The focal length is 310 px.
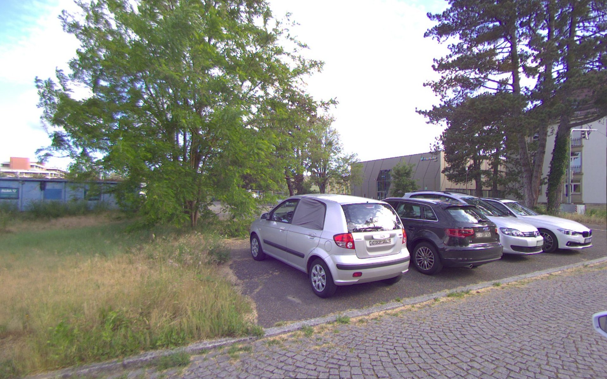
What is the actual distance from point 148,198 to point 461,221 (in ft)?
20.3

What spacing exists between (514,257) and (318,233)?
600 cm

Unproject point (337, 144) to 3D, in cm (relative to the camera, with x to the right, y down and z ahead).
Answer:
(495, -705, 4828)

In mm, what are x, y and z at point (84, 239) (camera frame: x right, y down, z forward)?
(-5495, 1130, 7729)

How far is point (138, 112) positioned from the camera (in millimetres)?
9128

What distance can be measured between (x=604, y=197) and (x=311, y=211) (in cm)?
5005

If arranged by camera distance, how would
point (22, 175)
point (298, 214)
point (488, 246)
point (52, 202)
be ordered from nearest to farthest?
point (298, 214)
point (488, 246)
point (52, 202)
point (22, 175)

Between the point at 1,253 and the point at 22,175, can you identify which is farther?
the point at 22,175

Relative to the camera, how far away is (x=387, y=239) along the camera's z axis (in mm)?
4819

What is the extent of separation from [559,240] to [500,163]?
130ft

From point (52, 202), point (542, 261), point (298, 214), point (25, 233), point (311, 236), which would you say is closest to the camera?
point (311, 236)

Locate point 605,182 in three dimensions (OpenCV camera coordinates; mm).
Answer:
(37307, -1147, 38751)

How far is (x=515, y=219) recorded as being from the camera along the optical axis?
795 centimetres

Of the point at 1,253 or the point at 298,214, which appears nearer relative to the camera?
the point at 298,214

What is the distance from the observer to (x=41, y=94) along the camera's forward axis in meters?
7.12

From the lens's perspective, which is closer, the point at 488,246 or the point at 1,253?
the point at 488,246

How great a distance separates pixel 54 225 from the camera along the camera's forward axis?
9276 millimetres

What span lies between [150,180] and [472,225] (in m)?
6.62

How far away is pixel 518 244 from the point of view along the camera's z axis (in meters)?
7.60

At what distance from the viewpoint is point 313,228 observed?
493 cm

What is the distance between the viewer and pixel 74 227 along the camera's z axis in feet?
29.3

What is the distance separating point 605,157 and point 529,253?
44038mm

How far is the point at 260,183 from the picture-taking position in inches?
310
